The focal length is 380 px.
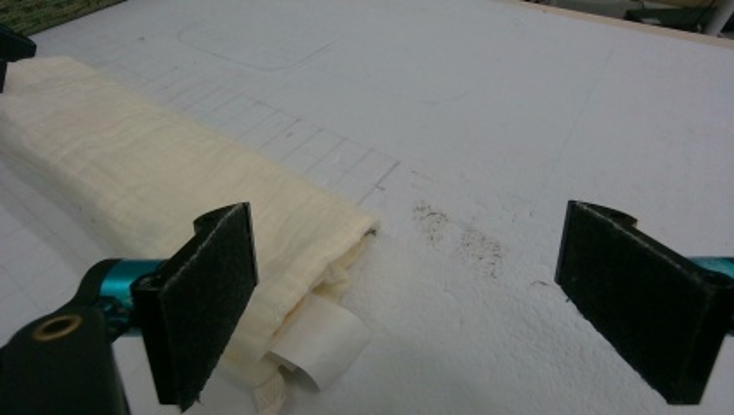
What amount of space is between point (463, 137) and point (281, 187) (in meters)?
0.12

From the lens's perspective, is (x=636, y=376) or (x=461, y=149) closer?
(x=636, y=376)

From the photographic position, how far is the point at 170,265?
7.0cm

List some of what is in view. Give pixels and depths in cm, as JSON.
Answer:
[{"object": "small white tag", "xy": [319, 344], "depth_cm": 14.6}]

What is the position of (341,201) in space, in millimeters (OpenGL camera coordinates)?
(-12, 3, -182)

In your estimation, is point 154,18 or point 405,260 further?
point 154,18

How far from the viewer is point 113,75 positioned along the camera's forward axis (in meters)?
0.30

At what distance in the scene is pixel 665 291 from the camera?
66 mm

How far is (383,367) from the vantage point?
14.1 cm

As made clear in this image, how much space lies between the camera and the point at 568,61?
292 millimetres

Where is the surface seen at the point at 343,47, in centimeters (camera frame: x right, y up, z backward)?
(-2.0, 13.6, -32.0)

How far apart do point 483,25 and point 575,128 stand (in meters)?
0.16

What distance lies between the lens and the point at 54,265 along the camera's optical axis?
177mm

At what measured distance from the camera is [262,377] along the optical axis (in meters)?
0.14

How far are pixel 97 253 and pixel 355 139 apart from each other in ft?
0.49

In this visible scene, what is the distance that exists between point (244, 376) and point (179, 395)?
7.9cm

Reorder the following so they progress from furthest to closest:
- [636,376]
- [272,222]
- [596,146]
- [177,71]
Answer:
[177,71] → [596,146] → [272,222] → [636,376]

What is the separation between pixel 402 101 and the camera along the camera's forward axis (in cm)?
26.1
